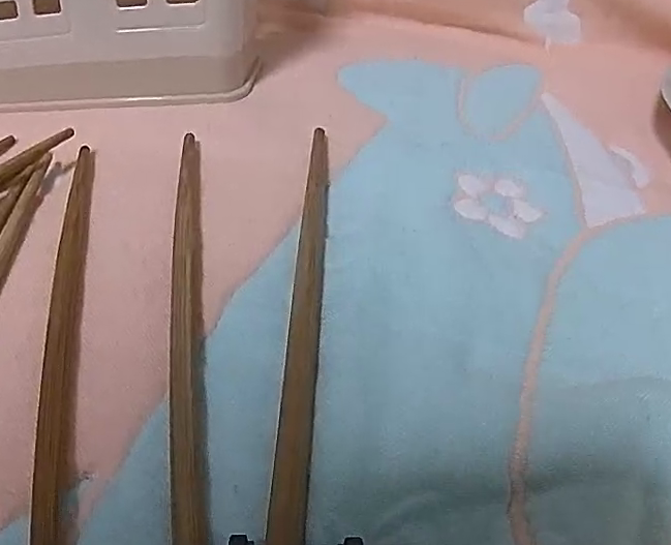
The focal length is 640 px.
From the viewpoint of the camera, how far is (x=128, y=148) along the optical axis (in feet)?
0.810

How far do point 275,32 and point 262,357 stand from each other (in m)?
0.252

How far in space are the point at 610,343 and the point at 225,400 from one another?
0.112 metres

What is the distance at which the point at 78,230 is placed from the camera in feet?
0.639

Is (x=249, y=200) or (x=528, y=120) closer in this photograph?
(x=249, y=200)

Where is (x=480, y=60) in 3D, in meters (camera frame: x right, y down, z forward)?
(0.082, -0.123, 0.345)

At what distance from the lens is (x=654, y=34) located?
340mm

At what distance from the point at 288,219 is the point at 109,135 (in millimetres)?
99

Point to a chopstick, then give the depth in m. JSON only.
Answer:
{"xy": [295, 368], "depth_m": 0.158}

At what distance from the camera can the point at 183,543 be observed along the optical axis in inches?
4.67

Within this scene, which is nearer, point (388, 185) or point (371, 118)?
point (388, 185)

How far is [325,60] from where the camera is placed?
1.074 ft

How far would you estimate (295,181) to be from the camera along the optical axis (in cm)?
23.2

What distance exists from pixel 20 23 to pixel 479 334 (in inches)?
9.37

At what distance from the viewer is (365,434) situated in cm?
14.6

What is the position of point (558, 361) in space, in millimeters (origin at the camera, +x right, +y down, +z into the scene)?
(62, 23, 169)

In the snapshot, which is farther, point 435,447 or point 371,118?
point 371,118

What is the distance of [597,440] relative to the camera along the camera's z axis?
147 mm
